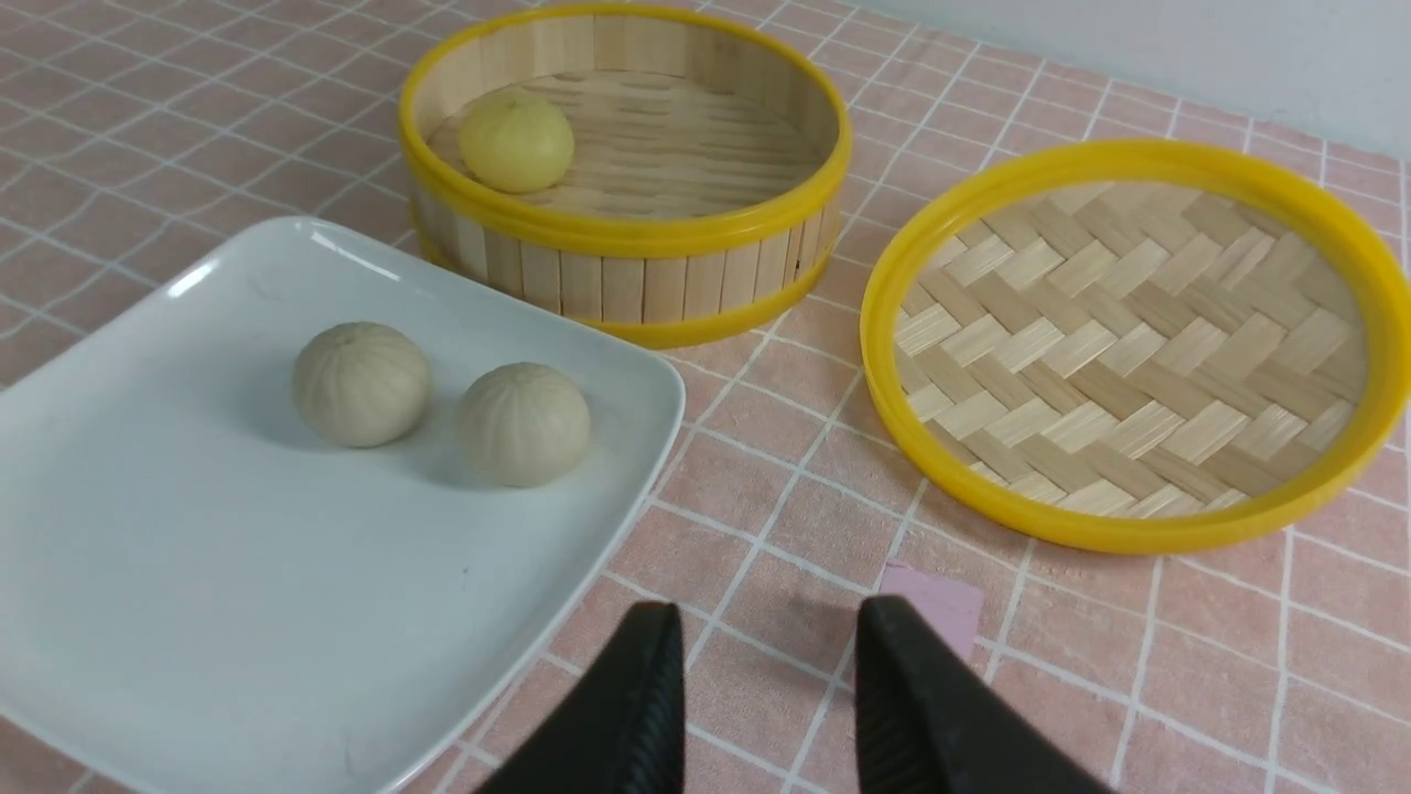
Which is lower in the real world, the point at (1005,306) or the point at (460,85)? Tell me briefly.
The point at (1005,306) is lower.
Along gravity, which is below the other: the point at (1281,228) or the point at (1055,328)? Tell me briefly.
The point at (1055,328) is lower.
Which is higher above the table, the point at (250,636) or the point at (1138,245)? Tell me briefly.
The point at (1138,245) is higher.
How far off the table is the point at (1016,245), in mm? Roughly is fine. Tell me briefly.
Its height is 29 mm.
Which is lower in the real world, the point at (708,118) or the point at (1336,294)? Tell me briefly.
The point at (708,118) is lower.
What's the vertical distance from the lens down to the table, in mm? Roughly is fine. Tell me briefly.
It's 312 mm up.
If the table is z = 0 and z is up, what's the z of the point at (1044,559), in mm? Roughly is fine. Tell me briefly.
Its height is 0 mm.
